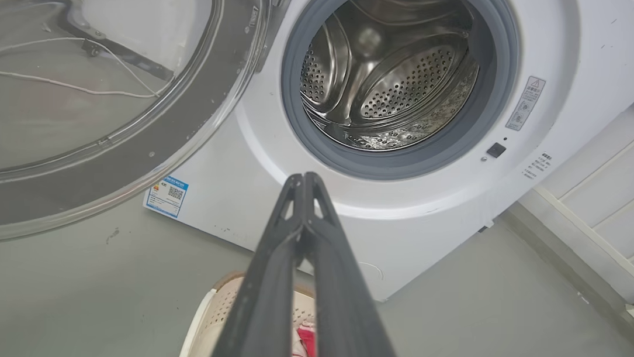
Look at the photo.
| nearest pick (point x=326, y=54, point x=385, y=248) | point x=385, y=248 |
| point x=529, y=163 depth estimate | 47.2 cm |
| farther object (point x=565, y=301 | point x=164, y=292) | point x=565, y=301 |
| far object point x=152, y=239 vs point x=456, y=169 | point x=152, y=239 |
